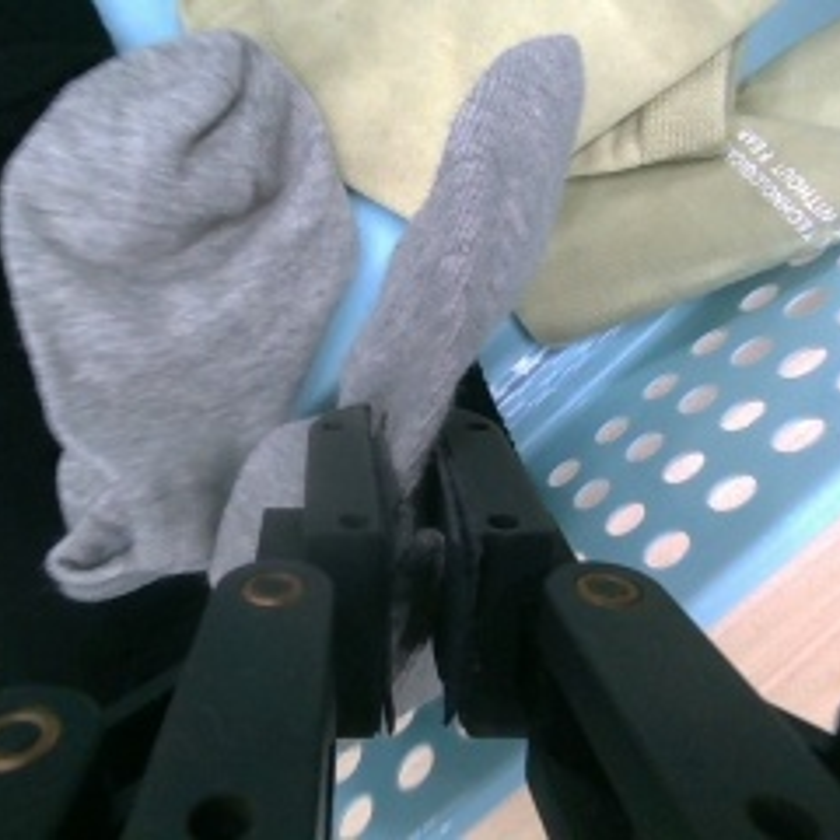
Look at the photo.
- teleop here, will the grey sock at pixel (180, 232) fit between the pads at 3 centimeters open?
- nope
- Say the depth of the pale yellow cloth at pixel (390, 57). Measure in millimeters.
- 170 millimeters
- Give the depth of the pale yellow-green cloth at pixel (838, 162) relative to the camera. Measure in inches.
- 6.0 inches
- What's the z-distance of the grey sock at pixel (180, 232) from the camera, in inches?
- 5.9 inches
